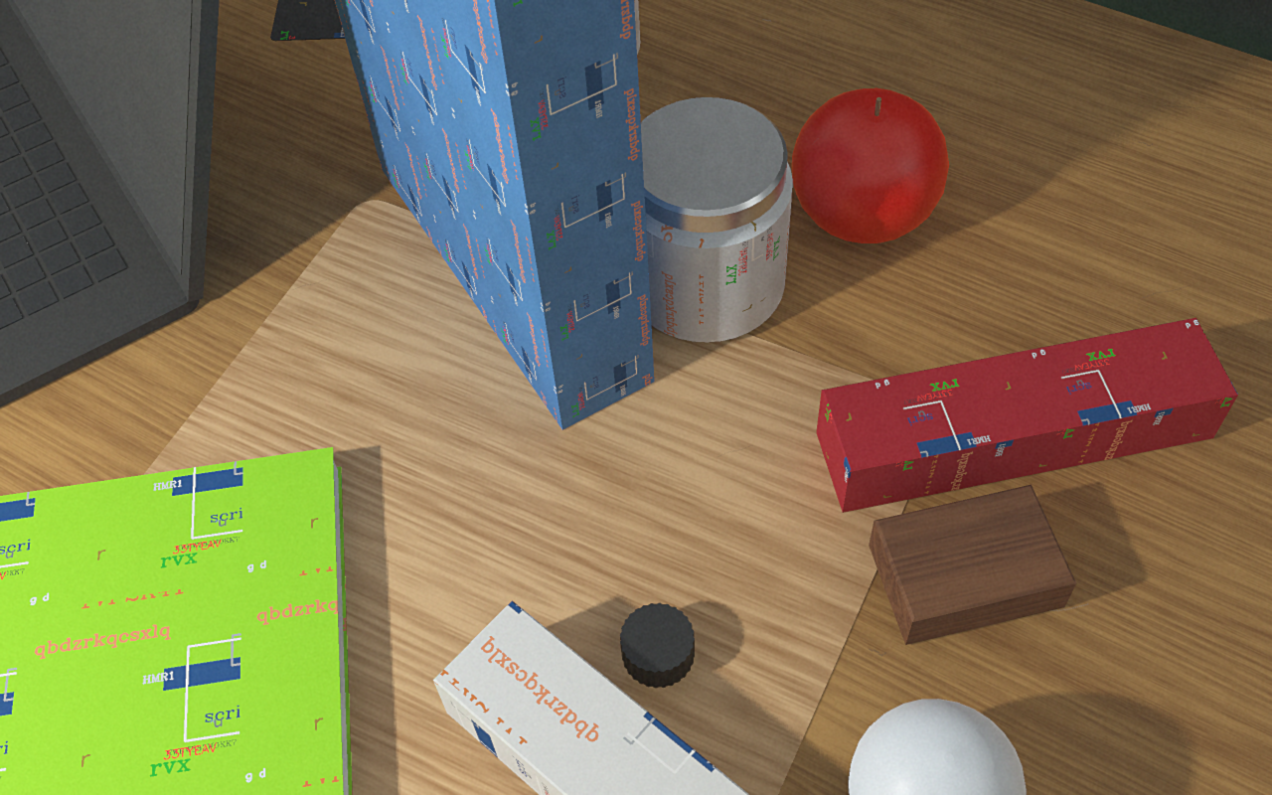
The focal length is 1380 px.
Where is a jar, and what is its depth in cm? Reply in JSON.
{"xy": [715, 218], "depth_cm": 61.6}
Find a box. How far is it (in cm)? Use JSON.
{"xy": [1022, 413], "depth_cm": 61.8}
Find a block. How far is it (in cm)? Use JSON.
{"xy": [970, 563], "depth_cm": 59.2}
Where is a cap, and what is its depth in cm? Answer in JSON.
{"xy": [657, 645], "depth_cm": 58.6}
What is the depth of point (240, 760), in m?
0.56
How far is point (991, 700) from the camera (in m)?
0.58
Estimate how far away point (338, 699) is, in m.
0.58
